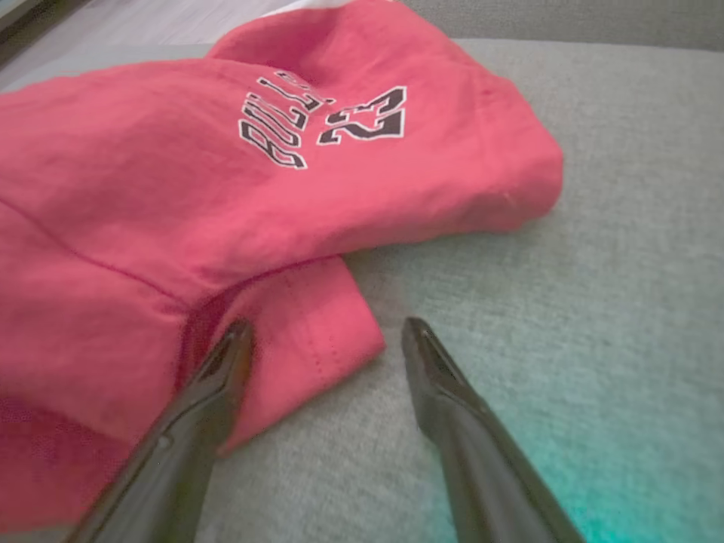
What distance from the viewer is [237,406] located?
0.084 meters

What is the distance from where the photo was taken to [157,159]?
9.3cm

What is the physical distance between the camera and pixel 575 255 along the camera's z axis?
0.109 metres

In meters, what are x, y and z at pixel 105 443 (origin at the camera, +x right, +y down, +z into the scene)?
(-0.061, 0.041, 0.079)

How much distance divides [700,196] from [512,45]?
0.124 m

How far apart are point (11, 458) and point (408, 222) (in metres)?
0.106

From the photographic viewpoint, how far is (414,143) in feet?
0.395

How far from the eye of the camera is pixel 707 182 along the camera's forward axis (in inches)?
4.73

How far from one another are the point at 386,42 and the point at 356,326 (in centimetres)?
12.5

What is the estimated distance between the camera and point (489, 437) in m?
0.070

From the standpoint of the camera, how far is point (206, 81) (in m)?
0.125

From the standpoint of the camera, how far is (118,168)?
85 millimetres

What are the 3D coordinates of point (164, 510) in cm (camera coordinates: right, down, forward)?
(-3.1, 3.7, 5.2)

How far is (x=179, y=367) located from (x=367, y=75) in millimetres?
135

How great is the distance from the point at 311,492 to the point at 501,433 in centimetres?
4.4

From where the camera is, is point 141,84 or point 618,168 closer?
point 141,84

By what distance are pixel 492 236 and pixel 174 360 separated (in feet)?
0.310

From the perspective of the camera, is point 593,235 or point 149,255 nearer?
point 149,255

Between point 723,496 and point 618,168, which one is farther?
point 618,168

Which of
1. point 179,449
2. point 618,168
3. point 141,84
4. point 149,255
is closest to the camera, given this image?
point 179,449

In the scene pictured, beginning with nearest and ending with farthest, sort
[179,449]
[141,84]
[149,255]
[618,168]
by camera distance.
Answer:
[179,449] → [149,255] → [141,84] → [618,168]

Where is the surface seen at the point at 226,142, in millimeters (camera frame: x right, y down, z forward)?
(-41, -39, 112)

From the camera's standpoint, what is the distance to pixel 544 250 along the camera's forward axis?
0.366ft
